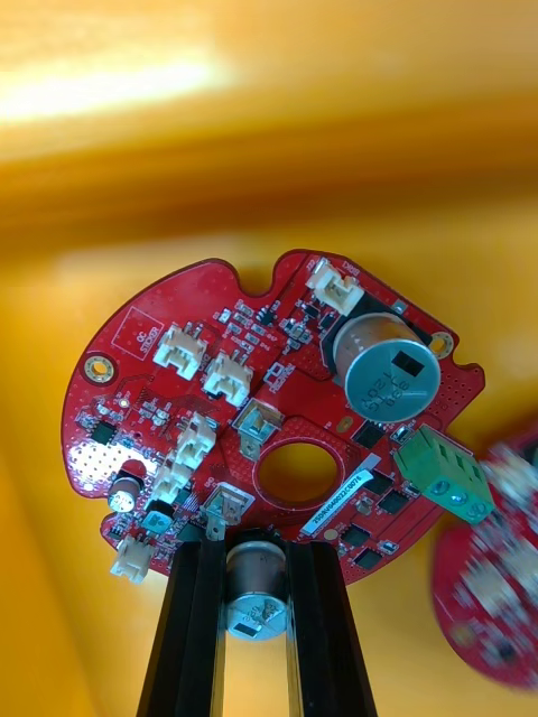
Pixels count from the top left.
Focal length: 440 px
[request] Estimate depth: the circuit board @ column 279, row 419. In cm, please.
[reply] 9.6
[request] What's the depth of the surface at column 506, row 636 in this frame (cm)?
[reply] 11.8
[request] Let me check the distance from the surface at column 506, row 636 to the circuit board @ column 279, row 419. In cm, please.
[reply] 9.1
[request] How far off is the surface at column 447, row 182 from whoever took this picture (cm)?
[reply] 9.3
